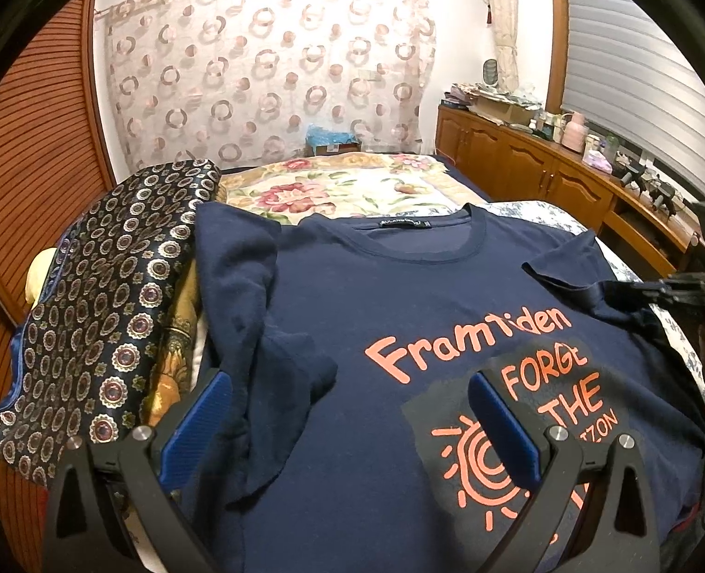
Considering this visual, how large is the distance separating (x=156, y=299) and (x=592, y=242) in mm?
476

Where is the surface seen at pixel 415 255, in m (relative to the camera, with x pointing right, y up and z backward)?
(0.061, 0.031, -0.274)

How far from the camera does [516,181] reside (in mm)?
1365

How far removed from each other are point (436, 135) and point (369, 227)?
2.12 meters

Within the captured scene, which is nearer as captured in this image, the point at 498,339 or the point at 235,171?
the point at 498,339

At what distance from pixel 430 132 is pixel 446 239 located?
2.07 m

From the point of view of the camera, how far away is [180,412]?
0.240 ft

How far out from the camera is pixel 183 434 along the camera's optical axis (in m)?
0.07

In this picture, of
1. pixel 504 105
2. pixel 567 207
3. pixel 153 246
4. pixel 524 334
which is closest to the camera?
pixel 153 246

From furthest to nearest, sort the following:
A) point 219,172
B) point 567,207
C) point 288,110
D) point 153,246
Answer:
point 288,110, point 567,207, point 219,172, point 153,246

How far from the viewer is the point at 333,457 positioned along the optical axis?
140mm

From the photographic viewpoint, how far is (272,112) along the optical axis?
1556 mm

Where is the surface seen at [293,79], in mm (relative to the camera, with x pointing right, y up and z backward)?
(-374, 1325, -1452)

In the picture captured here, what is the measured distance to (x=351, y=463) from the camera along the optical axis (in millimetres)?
138

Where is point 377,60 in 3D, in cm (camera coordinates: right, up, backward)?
(16.8, 151.1, -147.2)

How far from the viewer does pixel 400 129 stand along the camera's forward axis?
6.021 feet

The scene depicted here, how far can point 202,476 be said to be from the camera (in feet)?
0.36

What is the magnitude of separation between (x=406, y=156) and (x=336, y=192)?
559mm

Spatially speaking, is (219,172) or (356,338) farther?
(219,172)

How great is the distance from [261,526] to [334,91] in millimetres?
2046

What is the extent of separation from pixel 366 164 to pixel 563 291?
114.4 centimetres

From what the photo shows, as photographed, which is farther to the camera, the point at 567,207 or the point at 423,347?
the point at 567,207

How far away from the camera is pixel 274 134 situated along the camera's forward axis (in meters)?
1.66
